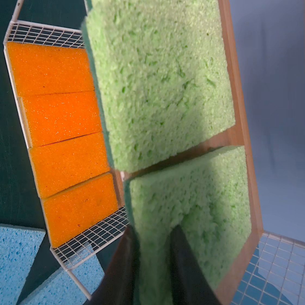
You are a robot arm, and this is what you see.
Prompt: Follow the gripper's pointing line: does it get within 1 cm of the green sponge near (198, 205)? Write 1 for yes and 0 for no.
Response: 0

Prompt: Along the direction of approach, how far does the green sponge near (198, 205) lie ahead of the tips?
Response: Roughly 13 mm.

